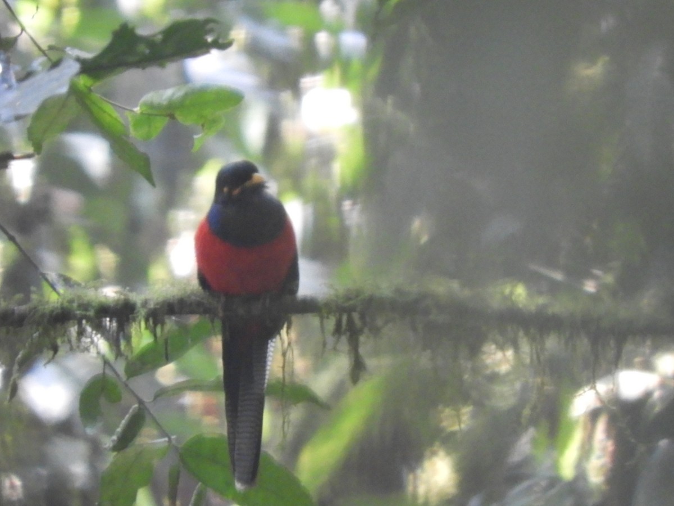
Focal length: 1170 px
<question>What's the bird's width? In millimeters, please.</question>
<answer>73</answer>
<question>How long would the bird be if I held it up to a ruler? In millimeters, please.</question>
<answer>270</answer>
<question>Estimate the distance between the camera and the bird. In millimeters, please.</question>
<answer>952</answer>
